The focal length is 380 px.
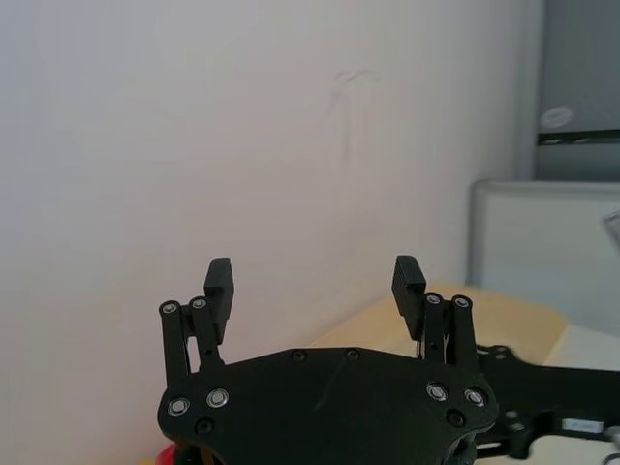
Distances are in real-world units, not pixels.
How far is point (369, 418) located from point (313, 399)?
1.6 centimetres

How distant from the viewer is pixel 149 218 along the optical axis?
1.287 ft

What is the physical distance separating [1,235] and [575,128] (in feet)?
3.750

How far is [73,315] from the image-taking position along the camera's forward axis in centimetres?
34.7

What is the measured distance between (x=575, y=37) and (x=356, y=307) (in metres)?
0.857

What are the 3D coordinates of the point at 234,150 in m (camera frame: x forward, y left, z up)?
(0.461, 0.093, 0.092)

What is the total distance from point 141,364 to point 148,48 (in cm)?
32.1

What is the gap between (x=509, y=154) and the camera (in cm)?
111.0

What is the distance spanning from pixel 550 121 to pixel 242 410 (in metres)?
1.133

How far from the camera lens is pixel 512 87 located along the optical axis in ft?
3.529

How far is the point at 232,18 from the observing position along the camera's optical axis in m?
0.435

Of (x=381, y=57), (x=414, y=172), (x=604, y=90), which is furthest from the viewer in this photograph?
(x=604, y=90)

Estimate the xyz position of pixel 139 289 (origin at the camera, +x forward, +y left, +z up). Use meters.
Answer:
(0.391, 0.176, -0.064)

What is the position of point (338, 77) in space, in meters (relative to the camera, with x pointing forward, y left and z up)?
(0.586, -0.042, 0.230)

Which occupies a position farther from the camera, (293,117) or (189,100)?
(293,117)

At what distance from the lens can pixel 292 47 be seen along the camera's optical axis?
510 mm

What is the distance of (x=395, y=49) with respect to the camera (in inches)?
27.09

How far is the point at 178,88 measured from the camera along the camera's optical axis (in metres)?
0.400

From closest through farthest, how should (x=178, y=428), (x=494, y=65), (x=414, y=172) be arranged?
(x=178, y=428), (x=414, y=172), (x=494, y=65)

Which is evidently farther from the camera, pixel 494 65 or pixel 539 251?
pixel 494 65

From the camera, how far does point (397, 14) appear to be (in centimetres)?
68.0

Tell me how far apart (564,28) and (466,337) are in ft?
3.610

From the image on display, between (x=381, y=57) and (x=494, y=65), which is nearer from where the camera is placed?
(x=381, y=57)
